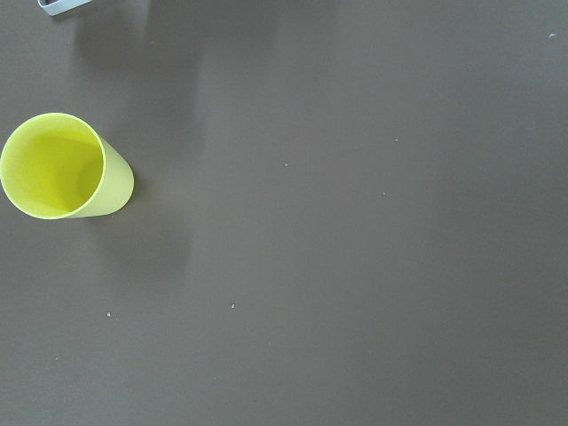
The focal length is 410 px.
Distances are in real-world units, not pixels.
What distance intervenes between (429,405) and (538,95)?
291 millimetres

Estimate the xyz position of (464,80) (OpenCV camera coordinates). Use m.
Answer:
(0.164, -0.123, 0.375)

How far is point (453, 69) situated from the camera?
37.6 cm

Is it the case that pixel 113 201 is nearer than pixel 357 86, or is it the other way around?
pixel 113 201

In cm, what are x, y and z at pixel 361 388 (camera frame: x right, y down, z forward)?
(6.6, 14.7, 35.1)

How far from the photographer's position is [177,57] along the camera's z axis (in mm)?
378

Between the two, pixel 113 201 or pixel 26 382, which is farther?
pixel 26 382

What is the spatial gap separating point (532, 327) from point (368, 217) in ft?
0.55

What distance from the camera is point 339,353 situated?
35.4 cm

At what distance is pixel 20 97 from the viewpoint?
0.38 meters

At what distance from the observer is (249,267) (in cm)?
36.1

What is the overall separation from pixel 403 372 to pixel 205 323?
0.17 metres

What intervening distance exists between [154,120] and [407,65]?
235mm

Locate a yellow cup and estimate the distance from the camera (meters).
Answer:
(62, 165), 0.340 meters

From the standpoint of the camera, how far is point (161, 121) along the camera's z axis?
373 millimetres

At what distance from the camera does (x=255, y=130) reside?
372 millimetres

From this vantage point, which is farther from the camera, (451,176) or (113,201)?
(451,176)

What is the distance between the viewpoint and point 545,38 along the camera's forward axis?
37.8cm
